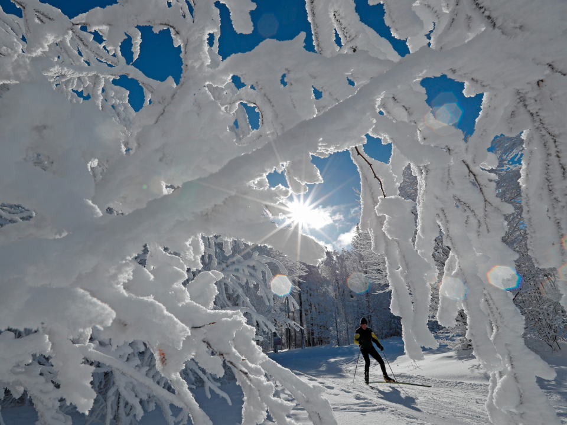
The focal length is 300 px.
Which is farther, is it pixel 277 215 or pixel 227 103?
pixel 227 103

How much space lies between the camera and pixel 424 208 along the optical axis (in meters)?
1.01

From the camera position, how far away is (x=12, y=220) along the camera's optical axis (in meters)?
3.63

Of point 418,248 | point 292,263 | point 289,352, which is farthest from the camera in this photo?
point 289,352

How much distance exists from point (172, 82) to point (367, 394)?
6.50 metres

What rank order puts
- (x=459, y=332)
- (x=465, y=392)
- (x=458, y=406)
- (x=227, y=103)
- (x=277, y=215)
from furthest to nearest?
(x=459, y=332), (x=465, y=392), (x=458, y=406), (x=227, y=103), (x=277, y=215)

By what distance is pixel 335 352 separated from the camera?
678 inches

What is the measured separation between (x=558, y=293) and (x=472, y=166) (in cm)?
1088

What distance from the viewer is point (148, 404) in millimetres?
4938

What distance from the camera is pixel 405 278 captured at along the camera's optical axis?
93 cm

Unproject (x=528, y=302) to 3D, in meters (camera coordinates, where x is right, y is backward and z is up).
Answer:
(8.06, -9.88, -2.96)

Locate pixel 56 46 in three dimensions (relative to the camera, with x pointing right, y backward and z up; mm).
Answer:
(-1510, -2000, 1102)

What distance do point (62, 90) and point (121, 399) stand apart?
4.03 metres

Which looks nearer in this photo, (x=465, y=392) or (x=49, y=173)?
(x=49, y=173)

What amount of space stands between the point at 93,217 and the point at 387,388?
7.59 metres

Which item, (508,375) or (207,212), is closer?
(207,212)

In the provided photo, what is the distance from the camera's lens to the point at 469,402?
207 inches

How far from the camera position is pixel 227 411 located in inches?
188

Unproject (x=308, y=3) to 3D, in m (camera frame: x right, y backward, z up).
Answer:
(0.08, -1.00, 0.70)

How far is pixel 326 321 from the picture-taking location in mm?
32469

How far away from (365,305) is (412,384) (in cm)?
2326

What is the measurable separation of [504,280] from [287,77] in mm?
1006

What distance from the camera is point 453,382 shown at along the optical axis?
6977 mm
